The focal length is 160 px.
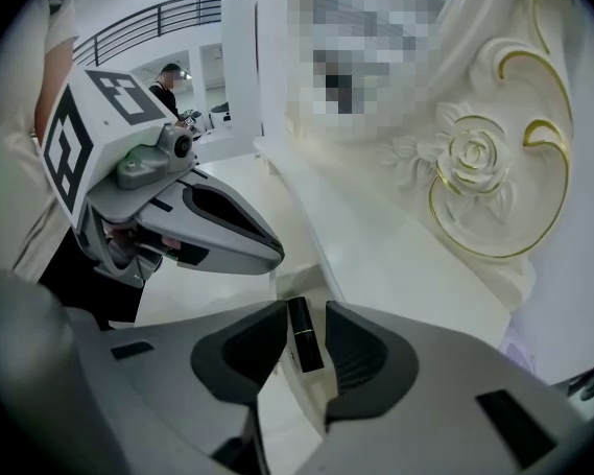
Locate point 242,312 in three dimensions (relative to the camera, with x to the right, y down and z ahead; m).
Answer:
(-0.032, 0.044, 0.086)

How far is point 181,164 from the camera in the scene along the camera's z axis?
0.103m

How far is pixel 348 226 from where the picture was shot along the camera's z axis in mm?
165

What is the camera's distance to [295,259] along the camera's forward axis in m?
0.251

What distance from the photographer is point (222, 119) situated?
199.1cm

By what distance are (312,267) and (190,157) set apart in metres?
0.151

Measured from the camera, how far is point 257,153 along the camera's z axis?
1.648 ft

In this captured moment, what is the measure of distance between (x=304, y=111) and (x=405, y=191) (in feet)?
1.063

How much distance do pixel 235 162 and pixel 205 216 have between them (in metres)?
0.617

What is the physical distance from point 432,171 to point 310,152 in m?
0.312

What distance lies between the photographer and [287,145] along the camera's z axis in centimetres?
43.5

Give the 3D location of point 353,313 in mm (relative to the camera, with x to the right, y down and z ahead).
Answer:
(32, 45, 84)

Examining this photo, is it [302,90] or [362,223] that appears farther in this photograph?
[302,90]

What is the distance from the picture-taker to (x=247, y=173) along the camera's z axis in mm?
503

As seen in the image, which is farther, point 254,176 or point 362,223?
point 254,176

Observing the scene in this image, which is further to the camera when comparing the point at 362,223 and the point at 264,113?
the point at 264,113

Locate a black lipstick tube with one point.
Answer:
(304, 335)

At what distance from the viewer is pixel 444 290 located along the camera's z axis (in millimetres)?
102
